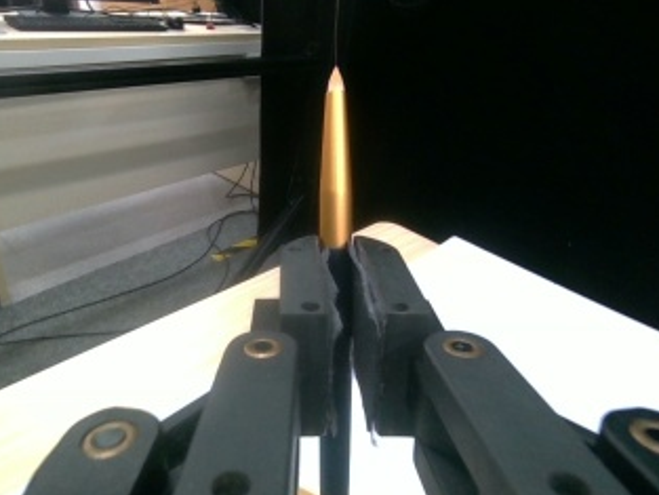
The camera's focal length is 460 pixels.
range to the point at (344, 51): 131 centimeters
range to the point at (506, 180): 101 centimeters
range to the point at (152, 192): 180 centimeters
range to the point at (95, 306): 138 centimeters
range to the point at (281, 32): 120 centimeters
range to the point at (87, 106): 124 centimeters
